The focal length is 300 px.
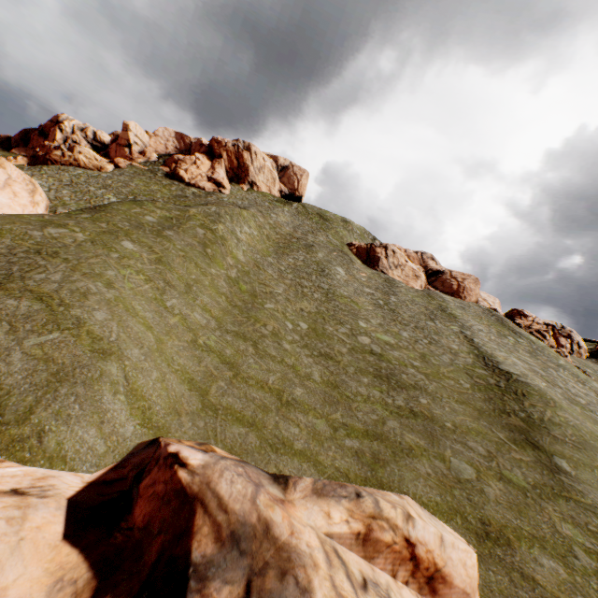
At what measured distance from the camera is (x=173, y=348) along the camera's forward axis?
15.5 m

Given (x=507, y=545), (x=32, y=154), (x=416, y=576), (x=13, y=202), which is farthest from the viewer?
(x=32, y=154)

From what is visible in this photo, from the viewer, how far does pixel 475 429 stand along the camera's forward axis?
59.1 feet

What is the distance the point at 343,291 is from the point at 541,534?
2669cm

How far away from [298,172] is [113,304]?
236 ft

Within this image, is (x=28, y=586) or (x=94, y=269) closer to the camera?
(x=28, y=586)

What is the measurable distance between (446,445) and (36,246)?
82.0 ft

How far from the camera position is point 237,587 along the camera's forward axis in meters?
6.15

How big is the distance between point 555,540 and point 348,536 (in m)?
9.96

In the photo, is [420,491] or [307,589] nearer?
[307,589]

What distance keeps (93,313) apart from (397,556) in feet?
47.2

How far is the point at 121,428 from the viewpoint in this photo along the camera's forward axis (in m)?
10.4

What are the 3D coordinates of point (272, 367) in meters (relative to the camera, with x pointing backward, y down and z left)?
(-18.84, 4.33, 1.68)

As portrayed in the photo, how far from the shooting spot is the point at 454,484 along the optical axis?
45.0ft

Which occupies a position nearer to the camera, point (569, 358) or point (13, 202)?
point (13, 202)

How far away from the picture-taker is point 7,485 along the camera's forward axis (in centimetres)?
716

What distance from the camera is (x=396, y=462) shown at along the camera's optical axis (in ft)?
46.7

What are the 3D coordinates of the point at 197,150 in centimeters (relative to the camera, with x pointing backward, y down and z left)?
(-6794, -3365, 2304)

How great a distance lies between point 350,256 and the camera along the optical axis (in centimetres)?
5406

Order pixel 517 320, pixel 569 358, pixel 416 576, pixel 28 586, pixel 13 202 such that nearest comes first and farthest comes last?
pixel 28 586 < pixel 416 576 < pixel 13 202 < pixel 569 358 < pixel 517 320

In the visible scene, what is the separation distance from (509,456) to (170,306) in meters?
20.9

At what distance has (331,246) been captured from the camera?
54.8 meters

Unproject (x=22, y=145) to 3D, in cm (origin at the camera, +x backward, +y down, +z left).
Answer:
(-6331, -3255, 5847)
